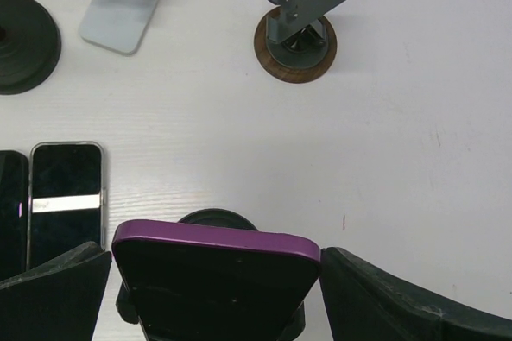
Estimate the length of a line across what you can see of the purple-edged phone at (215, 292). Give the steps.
Actual span ≈ 6.9 cm
Endpoints: (124, 283), (301, 302)
Span in pixels = √((301 - 124)² + (302 - 283)²) = 178 px
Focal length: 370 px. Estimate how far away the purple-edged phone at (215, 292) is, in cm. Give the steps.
Distance from the camera = focal length · actual span / span in pixels = 370 · 6.9 / 178 = 14.3 cm
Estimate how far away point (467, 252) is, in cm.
40.2
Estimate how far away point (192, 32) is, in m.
0.417
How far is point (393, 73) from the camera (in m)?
0.423
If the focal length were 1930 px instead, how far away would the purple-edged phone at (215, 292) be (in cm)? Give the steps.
Distance from the camera = focal length · actual span / span in pixels = 1930 · 6.9 / 178 = 74.8 cm
